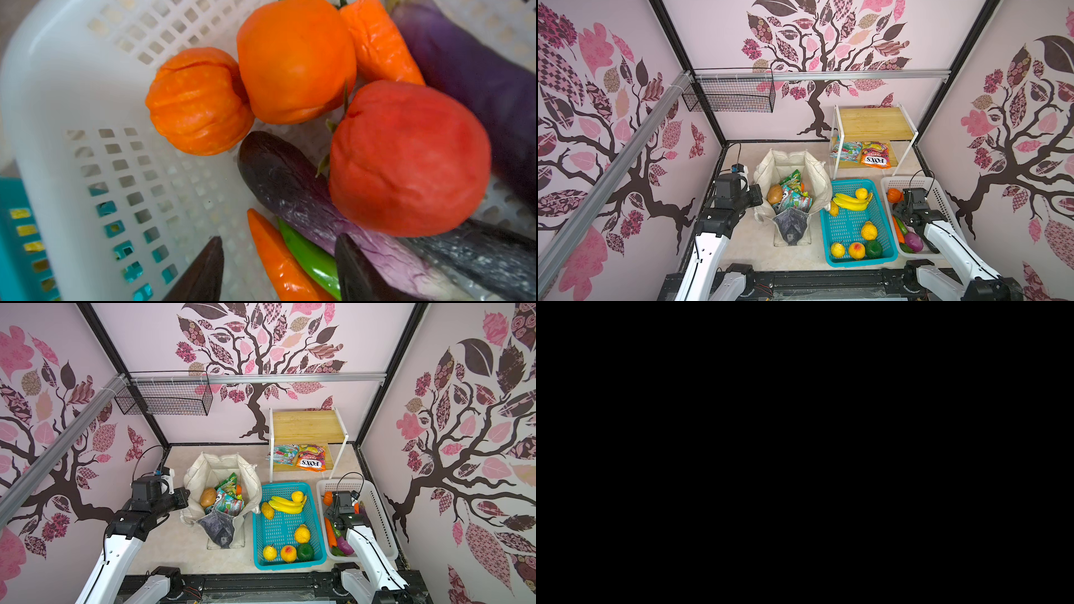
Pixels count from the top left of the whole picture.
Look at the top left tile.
The sideways and vertical offset from the gripper's axis to the white basket at pixel (55, 113) is 4.5 in left and 1.8 in up.
The white basket at pixel (55, 113) lies ahead of the gripper tips, along the gripper axis, by 1.5 in.
